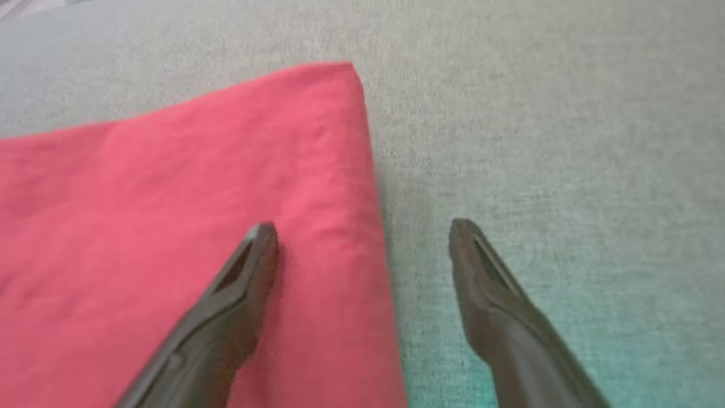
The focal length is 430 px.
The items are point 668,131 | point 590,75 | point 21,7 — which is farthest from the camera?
point 21,7

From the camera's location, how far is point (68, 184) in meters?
0.124

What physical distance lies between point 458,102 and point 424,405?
11.0cm

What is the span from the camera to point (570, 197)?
0.133 metres

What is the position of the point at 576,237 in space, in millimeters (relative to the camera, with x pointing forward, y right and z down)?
(125, 63, 10)

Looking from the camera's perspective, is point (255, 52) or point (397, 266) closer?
point (397, 266)

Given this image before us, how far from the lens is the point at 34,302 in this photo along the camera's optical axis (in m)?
0.105

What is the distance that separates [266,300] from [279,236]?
19 mm

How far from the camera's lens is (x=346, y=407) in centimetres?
8.9

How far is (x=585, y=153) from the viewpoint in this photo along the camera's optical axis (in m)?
0.142

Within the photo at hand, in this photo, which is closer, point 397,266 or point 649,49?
point 397,266

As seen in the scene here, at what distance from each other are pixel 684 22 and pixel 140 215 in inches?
8.86

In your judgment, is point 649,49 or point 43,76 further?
point 43,76

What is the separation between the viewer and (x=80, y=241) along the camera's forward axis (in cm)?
11.4

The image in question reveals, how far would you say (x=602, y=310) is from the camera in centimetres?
11.3

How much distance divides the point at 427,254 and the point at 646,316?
0.193ft

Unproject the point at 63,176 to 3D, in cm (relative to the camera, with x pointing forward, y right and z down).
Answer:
(12.6, -9.0, -0.8)

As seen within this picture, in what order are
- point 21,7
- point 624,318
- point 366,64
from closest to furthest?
point 624,318, point 366,64, point 21,7

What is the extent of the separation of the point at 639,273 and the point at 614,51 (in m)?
0.103

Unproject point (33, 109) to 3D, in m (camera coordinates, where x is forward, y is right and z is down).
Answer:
(0.221, -0.176, -0.051)

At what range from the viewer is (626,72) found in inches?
6.44

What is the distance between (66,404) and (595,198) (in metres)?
0.149

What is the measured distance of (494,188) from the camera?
0.140m
